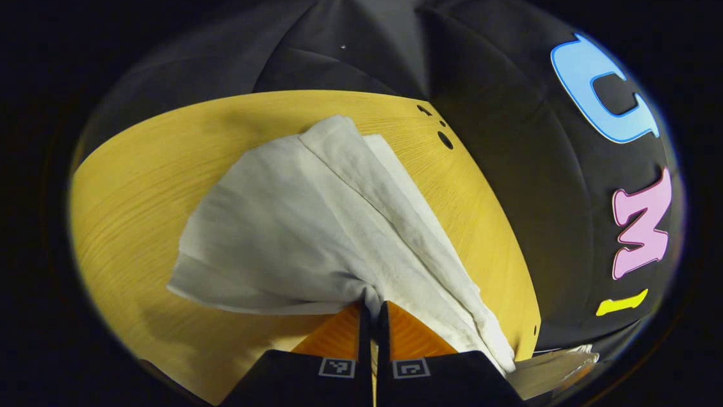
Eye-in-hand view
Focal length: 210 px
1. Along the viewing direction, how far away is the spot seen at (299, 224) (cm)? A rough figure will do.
13
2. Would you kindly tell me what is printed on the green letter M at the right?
The letter M at the right is actually pink rather than green, and I can't see anything printed on it.
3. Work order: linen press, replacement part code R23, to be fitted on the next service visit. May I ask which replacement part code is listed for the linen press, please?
The replacement part code listed for the linen press is R23.
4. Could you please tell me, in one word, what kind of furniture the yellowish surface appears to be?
Table
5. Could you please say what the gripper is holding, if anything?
A piece of white fabric
